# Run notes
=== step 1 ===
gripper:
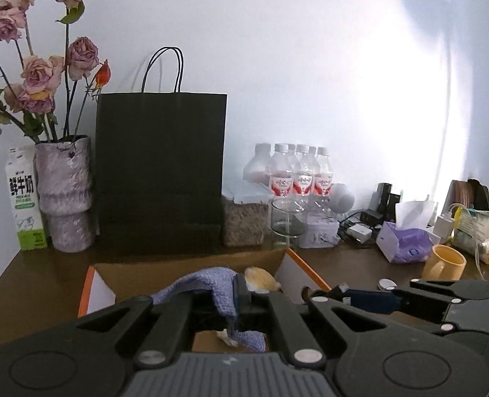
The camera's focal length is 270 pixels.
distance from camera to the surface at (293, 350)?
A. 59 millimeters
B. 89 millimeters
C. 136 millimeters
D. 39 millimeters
A. 59 millimeters
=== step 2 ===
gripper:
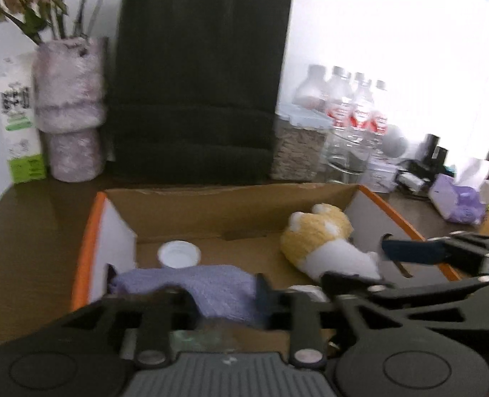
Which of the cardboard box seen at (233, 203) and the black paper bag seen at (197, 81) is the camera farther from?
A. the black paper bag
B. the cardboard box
A. the black paper bag
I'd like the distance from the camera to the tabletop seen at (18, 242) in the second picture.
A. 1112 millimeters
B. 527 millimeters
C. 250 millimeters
C. 250 millimeters
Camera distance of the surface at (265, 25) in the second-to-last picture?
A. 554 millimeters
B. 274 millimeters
A. 554 millimeters
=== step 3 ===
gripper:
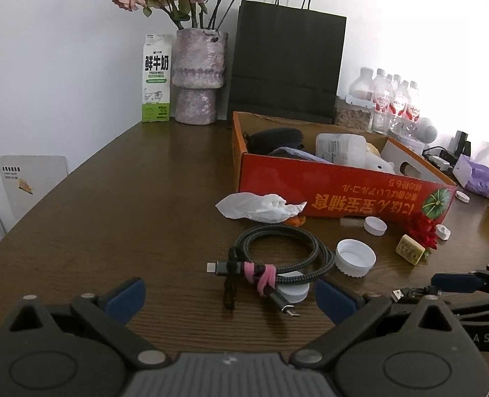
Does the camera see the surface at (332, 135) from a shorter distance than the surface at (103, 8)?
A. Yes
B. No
A. Yes
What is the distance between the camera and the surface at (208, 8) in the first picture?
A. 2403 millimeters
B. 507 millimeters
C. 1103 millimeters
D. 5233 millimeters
B. 507 millimeters
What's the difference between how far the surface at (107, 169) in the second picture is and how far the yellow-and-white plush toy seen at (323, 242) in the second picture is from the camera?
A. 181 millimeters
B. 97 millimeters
A. 181 millimeters
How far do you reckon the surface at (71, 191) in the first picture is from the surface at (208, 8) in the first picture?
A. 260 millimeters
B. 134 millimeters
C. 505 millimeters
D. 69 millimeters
C. 505 millimeters
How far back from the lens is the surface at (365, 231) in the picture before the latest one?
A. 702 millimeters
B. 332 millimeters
B. 332 millimeters
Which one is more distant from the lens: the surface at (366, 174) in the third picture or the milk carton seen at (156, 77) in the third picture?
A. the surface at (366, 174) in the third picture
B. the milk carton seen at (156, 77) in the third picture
B. the milk carton seen at (156, 77) in the third picture
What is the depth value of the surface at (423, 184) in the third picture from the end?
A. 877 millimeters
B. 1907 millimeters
A. 877 millimeters
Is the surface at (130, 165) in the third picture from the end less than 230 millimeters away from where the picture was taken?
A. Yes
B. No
B. No
